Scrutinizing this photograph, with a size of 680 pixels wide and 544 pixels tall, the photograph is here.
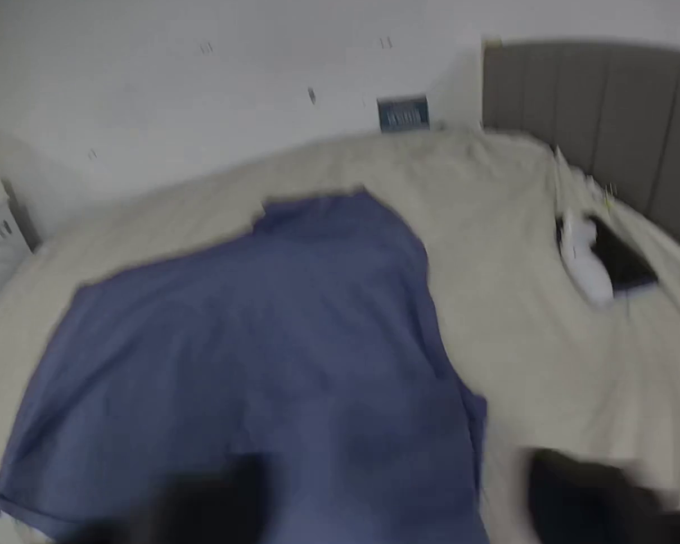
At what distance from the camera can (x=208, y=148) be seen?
3.714ft

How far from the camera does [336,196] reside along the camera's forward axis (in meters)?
0.545

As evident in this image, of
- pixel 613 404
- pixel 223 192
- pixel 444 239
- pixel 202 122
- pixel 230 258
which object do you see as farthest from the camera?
pixel 202 122

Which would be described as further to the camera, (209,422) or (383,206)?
(383,206)

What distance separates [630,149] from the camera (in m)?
0.326

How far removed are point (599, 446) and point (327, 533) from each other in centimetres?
21.0

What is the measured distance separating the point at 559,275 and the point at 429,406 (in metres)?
0.222

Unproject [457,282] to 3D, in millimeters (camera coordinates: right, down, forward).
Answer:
(129, 11, 337)

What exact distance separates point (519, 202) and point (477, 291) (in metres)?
0.220

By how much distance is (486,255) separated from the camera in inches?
14.17

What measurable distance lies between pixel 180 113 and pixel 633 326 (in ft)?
4.556

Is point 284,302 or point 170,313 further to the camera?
point 170,313

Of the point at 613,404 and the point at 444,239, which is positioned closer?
the point at 613,404

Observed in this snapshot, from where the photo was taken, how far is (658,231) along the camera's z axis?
27.8 cm

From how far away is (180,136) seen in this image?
1097mm

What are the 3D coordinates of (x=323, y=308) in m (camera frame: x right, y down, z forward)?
(-0.018, 0.039, 0.344)

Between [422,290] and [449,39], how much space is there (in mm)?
1049

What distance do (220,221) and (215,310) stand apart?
0.292 meters

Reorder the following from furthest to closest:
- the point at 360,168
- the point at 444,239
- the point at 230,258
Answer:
the point at 360,168 → the point at 230,258 → the point at 444,239

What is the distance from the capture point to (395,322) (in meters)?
0.304

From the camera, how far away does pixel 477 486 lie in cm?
17.0

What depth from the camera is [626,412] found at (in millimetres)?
165

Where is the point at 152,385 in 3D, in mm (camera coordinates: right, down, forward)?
(-219, 120, 315)
